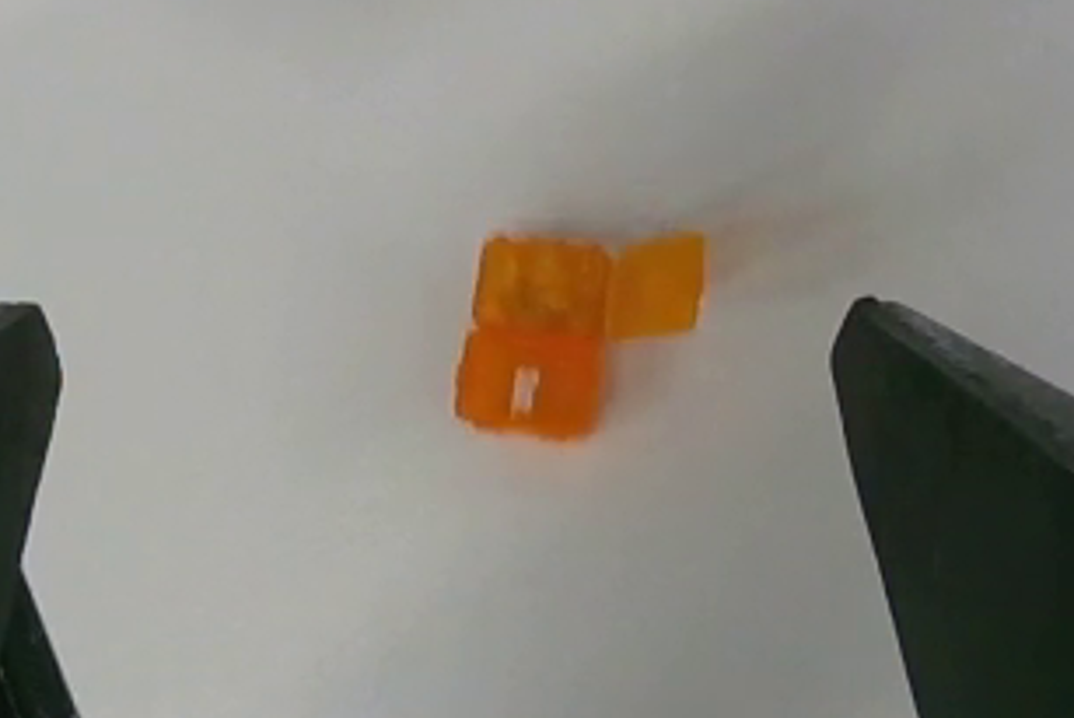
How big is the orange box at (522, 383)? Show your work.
Real size ≈ 4.2 cm
Opposite edges: (456, 379), (603, 390)
Size in the image = √((603 − 456)² + (390 − 379)²) = 147 px
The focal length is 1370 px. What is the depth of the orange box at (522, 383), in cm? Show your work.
Depth = focal length × real size ÷ size in the image = 1370 × 4.2 ÷ 147 = 39.1 cm
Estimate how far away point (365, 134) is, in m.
0.450
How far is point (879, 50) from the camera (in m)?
0.424
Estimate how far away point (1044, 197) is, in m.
0.401
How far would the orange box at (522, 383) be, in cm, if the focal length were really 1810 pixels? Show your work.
Depth = focal length × real size ÷ size in the image = 1810 × 4.2 ÷ 147 = 51.7 cm
